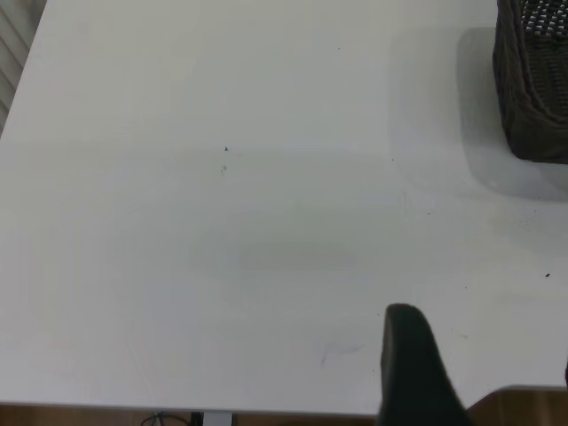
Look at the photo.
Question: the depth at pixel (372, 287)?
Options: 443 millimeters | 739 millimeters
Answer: 443 millimeters

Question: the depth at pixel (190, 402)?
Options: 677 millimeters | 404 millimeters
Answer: 404 millimeters

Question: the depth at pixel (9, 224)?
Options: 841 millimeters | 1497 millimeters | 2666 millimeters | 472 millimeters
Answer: 472 millimeters

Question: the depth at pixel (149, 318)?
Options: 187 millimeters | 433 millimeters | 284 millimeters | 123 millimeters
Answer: 433 millimeters

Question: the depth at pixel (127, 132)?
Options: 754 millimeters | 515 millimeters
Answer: 515 millimeters

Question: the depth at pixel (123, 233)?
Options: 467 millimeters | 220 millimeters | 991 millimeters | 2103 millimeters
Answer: 467 millimeters

